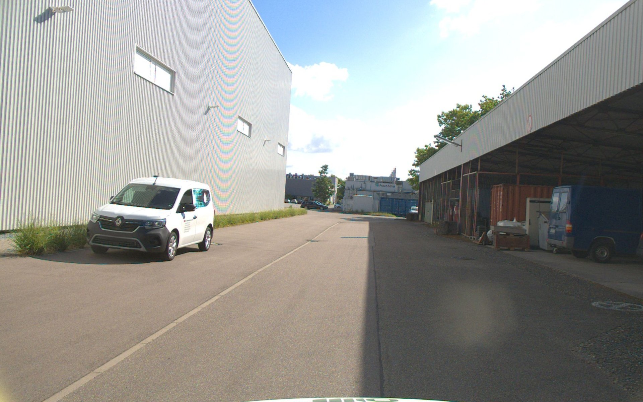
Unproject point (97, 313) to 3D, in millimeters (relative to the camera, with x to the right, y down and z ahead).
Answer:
(-2918, 1397, 6871)

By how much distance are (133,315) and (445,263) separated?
958 centimetres

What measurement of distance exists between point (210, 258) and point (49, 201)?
18.2ft

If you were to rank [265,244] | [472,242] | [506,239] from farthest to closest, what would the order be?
[472,242], [506,239], [265,244]

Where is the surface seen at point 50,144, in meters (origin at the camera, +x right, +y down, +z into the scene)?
(-7.89, -1.46, 15.45)

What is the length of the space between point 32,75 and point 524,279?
43.9 ft

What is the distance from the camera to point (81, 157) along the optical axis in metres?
17.1

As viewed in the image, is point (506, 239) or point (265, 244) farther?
point (506, 239)

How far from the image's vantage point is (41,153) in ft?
49.2

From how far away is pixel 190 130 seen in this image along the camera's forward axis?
2717 cm

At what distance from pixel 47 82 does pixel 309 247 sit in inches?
373

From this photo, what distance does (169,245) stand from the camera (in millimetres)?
11939

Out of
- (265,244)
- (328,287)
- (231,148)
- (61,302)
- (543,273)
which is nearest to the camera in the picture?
(61,302)

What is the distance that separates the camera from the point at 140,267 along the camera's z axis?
10.9 meters

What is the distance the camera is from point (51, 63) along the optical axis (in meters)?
15.3

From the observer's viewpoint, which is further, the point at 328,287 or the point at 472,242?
the point at 472,242

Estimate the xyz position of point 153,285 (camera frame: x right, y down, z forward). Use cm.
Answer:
(-292, 141, 909)

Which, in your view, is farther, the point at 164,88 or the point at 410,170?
the point at 410,170

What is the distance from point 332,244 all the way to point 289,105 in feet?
129

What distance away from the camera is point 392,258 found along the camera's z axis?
50.8 ft

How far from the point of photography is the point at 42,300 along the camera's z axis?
24.0 ft

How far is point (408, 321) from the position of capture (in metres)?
7.21

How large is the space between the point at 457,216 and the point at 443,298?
27.9 metres
